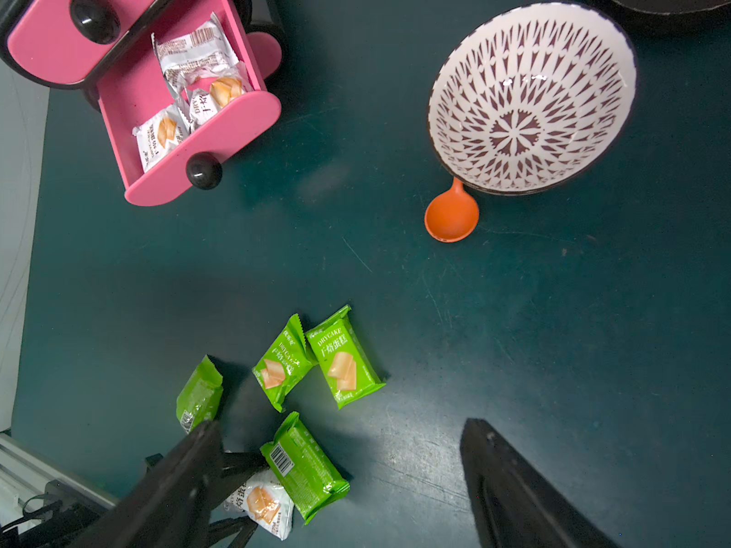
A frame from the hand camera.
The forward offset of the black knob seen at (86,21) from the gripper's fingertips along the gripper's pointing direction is 9 in.
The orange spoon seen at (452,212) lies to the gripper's right.
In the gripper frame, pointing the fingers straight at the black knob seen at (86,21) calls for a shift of 7 in to the left and 6 in up.
